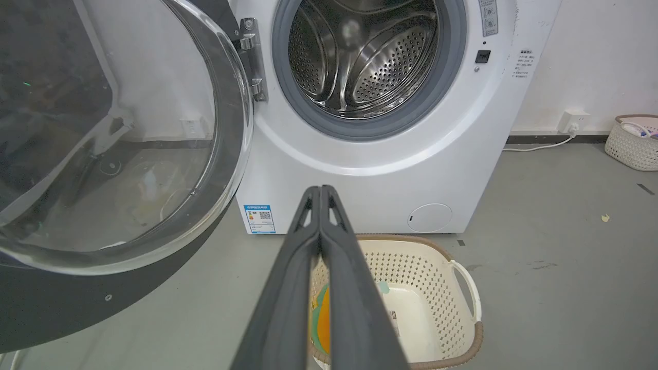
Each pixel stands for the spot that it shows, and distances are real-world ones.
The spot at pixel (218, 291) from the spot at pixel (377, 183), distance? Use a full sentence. The Euclidean distance from the spot at pixel (218, 291) to the spot at pixel (377, 183) measures 45.8 centimeters.
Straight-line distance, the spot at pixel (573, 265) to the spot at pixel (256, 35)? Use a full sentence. Measured in 3D, the distance from the spot at pixel (573, 265) to the spot at pixel (256, 35) is 91.6 centimeters.
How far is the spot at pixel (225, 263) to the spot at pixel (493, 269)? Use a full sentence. The straight-line distance between the spot at pixel (225, 263) and the spot at pixel (493, 269) is 69.1 centimeters.
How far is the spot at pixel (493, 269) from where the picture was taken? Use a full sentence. The image puts the spot at pixel (493, 269) at a depth of 62.5 centimeters.
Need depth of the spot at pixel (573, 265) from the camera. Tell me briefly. The spot at pixel (573, 265) sits 61.8 centimeters from the camera.
